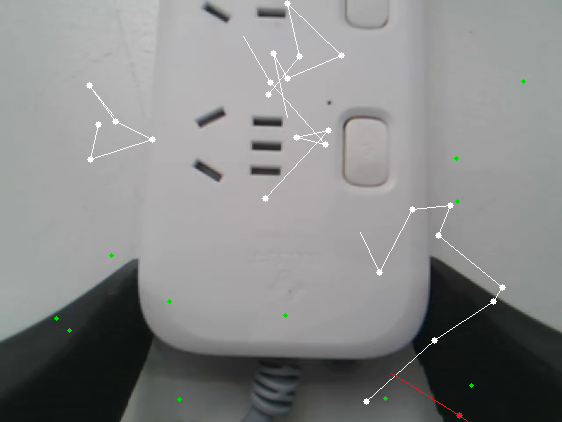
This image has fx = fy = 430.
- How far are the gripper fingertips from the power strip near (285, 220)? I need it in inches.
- 1.2 inches
